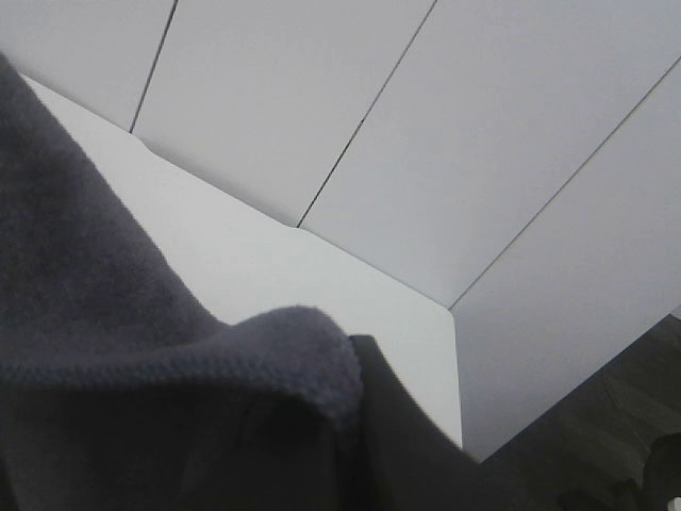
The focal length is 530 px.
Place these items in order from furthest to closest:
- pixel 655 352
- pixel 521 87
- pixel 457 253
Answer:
pixel 655 352 > pixel 457 253 > pixel 521 87

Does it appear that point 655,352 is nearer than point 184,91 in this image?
No

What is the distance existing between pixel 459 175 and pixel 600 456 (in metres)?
1.764

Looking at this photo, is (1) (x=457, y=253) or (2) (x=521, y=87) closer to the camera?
(2) (x=521, y=87)

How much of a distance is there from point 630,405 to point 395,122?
206.8 centimetres

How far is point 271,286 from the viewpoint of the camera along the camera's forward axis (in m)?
0.883

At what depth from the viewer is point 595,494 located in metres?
1.970

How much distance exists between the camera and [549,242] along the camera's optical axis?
3.152ft

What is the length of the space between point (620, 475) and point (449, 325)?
1.576 m

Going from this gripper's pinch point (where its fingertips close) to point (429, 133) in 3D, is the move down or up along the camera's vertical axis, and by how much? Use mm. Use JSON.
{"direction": "up", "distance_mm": 204}

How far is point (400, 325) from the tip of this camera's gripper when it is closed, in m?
0.874

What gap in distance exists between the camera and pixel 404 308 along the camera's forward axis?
1021 mm

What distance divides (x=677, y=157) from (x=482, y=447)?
30.45 inches

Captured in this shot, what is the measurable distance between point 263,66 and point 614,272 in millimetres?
714

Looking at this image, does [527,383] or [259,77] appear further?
[527,383]

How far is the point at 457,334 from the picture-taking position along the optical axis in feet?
3.630

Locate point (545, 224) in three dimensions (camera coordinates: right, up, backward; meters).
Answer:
(0.361, 0.023, -0.944)

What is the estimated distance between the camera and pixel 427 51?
820 millimetres

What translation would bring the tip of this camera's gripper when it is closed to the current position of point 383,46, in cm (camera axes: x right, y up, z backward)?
(6.6, 32.5, -70.2)

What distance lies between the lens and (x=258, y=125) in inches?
36.43

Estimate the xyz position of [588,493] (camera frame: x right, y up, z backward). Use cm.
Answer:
(90.0, -92.9, -195.1)

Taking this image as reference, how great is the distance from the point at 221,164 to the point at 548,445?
5.649ft

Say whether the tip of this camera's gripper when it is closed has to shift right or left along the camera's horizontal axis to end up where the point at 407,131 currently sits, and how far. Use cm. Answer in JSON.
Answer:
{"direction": "right", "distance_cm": 11.1}

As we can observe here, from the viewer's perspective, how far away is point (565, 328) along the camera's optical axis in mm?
1050

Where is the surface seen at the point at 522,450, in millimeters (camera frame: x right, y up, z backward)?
(660, -773, -1945)

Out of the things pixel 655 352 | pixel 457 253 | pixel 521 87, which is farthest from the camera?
pixel 655 352

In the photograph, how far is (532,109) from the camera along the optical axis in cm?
84.3
